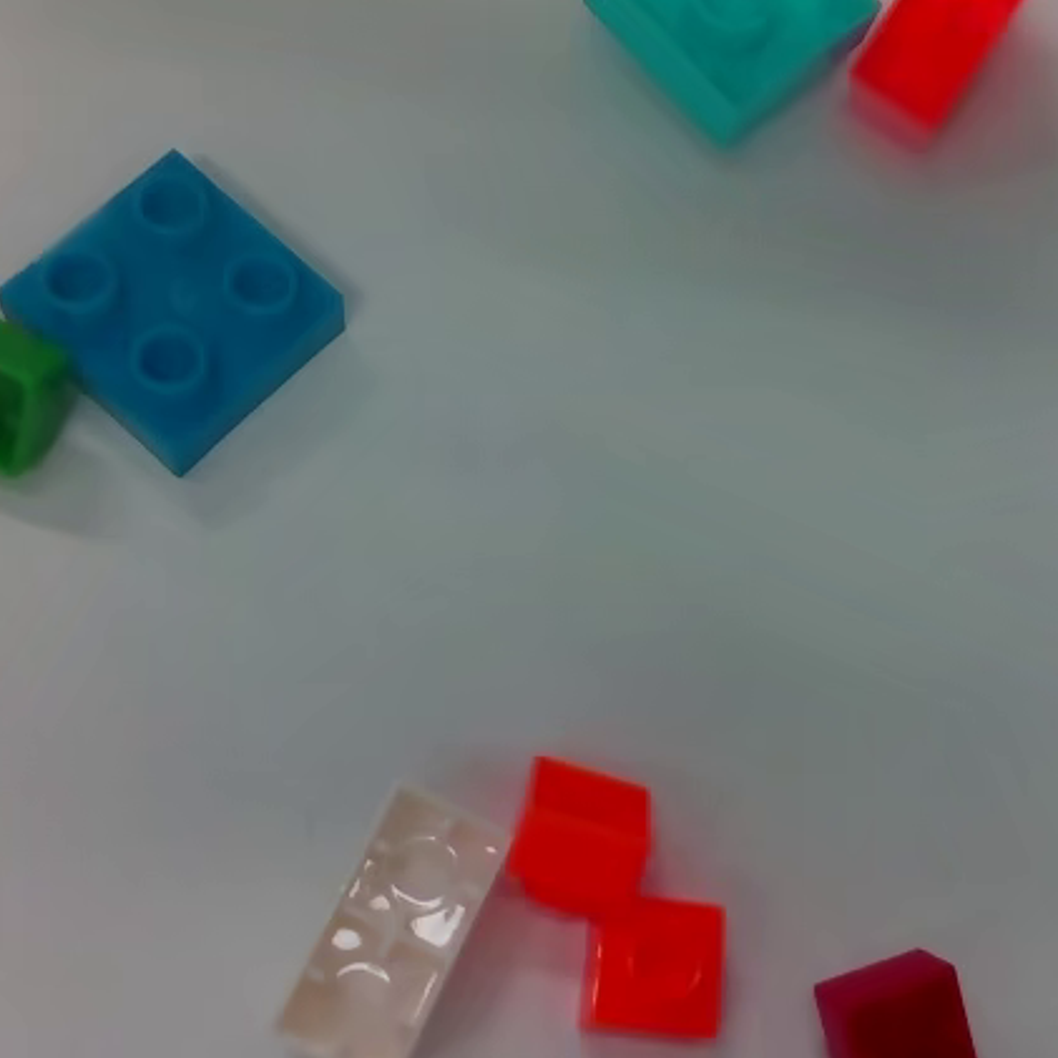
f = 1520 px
Input: Which side of the image, left or right, is nearer to the blue block at <184, 312>?
Output: left
Input: If the image were mirrored left-to-right, which side would the red block at <893, 1016> be on relative to the blue block at <184, 312>, left or right?
Output: left
Input: If a horizontal line sweeps down the photo from its top edge, which would it touch first, the red block at <893, 1016> or the blue block at <184, 312>?
Output: the blue block
Input: Would tapping the red block at <893, 1016> from the right move it closer to the middle of the image?
Output: yes
